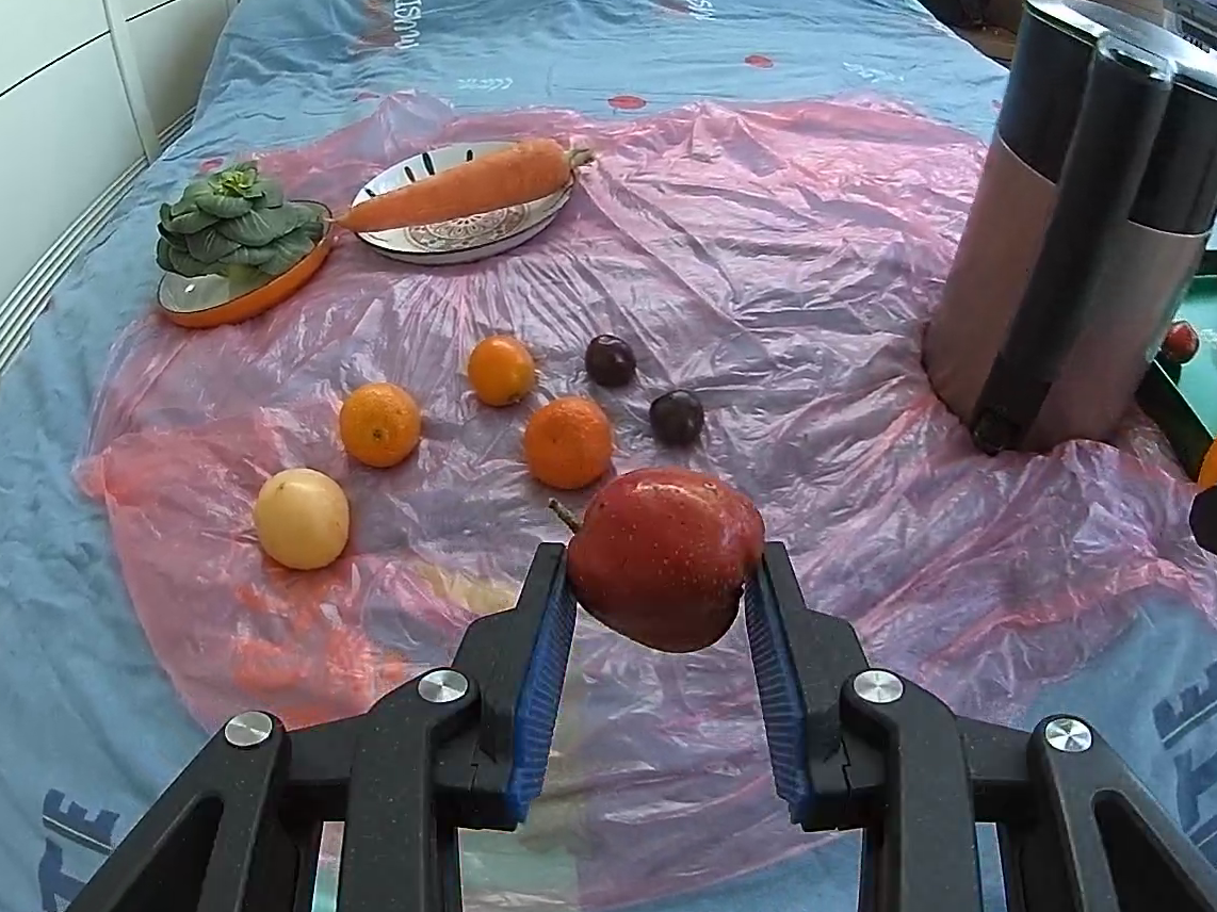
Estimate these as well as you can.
If objects in the photo were listed from top to bottom, which of the long orange carrot or the red apple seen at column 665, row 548 would come later? Answer: The red apple.
If fog creeps into the image from the bottom edge, which of the long orange carrot or the red apple is swallowed first? Answer: The red apple.
To focus on the red apple instead of the long orange carrot, should a photographer set the lens nearer or farther? Answer: Nearer.
